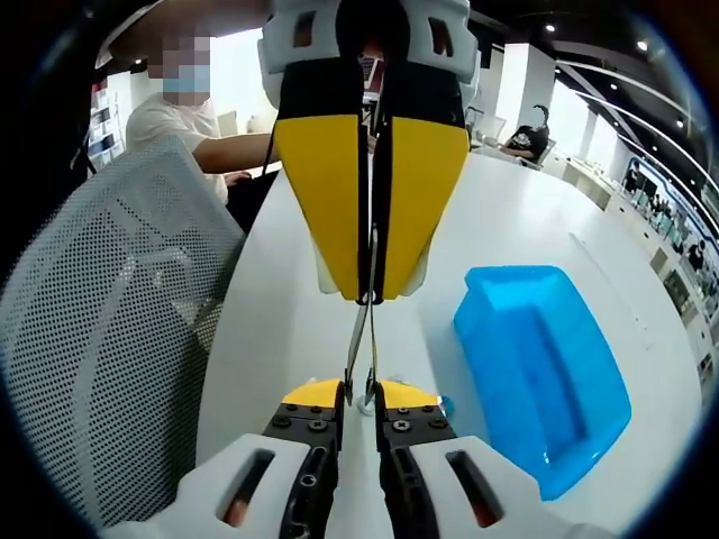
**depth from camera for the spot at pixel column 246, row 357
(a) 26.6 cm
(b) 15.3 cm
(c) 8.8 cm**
b

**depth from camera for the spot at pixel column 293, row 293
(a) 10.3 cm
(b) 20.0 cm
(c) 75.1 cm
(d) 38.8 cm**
b

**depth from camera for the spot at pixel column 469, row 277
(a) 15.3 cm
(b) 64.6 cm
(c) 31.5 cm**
a

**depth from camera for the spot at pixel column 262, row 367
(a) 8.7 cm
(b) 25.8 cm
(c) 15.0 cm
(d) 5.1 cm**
c

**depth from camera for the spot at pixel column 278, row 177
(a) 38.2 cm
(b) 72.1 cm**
a

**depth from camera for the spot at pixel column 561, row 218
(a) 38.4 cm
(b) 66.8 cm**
a

